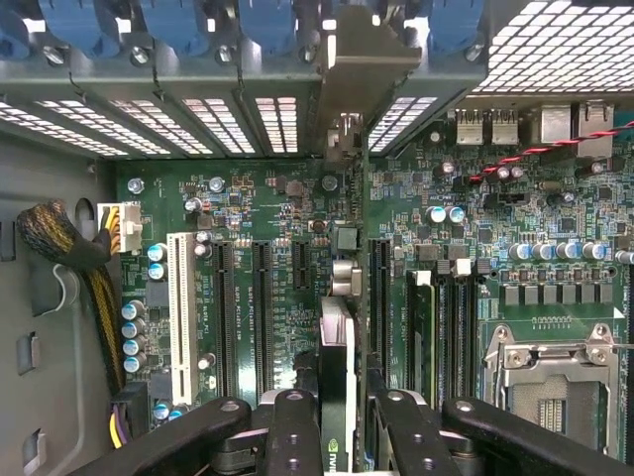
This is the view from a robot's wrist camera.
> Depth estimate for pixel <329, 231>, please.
Roughly 8.0 inches from the viewpoint.
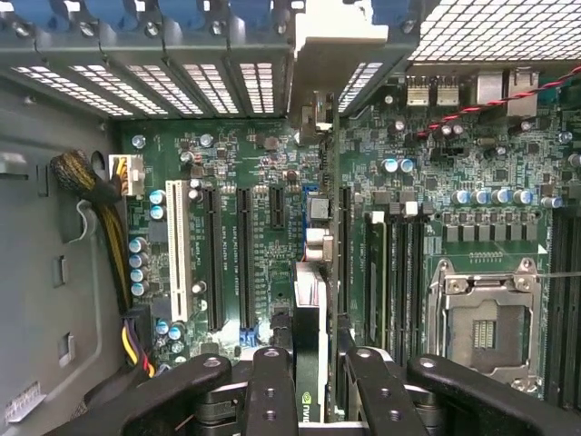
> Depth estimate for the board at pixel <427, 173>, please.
Roughly 8.9 inches from the viewpoint.
